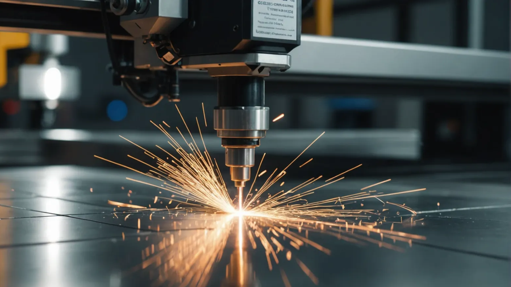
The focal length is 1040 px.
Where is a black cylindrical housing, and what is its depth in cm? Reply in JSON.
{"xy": [240, 91], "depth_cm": 117.6}
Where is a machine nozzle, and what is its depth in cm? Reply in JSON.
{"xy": [240, 122], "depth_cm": 116.5}
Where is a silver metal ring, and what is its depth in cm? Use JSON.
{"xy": [241, 119], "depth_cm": 116.5}
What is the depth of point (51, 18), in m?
1.291
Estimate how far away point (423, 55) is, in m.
1.648
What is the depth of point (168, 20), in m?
1.159
